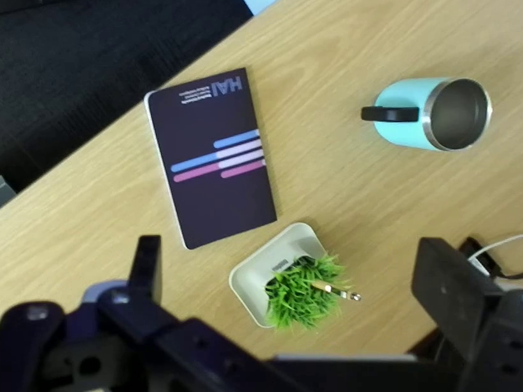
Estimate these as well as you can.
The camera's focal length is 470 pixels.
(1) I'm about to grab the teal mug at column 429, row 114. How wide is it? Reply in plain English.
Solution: roughly 87 mm
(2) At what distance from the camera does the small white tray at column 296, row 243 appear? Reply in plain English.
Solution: 663 mm.
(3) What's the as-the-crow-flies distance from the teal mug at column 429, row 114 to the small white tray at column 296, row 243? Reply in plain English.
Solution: Estimated: 239 mm.
